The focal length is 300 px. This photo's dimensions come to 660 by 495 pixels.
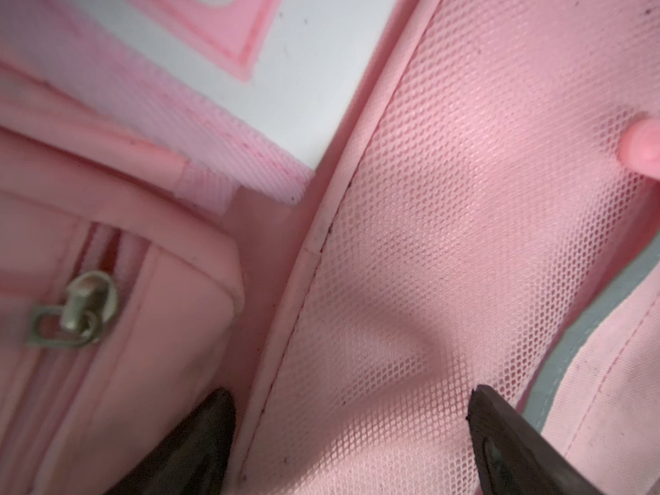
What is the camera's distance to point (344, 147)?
73 millimetres

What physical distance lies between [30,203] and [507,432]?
0.392 feet

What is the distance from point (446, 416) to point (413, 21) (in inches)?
4.12

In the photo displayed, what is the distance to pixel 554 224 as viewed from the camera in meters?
0.089

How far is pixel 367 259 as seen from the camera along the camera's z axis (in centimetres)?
8.2

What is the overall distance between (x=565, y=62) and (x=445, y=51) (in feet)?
0.123

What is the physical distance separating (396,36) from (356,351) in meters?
0.078

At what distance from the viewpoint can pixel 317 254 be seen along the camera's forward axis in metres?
0.080

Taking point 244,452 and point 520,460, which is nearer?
point 520,460

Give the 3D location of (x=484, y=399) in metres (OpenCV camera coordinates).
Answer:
(0.045, 0.041, 0.084)

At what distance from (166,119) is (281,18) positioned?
0.099 feet

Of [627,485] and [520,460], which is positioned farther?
[627,485]

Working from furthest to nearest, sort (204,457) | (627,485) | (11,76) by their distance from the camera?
(627,485) → (204,457) → (11,76)

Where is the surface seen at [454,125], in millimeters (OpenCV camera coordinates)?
(33, -30, 74)

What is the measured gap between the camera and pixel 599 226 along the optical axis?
0.297 feet

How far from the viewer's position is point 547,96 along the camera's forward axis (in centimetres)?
7.8

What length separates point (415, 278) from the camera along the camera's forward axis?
0.085 m

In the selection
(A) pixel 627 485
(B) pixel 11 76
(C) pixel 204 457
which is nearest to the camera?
(B) pixel 11 76

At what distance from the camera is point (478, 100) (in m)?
0.074

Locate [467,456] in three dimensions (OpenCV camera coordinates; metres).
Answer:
(0.047, 0.066, 0.099)

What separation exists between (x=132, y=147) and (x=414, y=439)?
106mm

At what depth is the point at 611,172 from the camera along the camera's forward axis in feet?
0.278

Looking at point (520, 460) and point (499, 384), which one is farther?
point (499, 384)
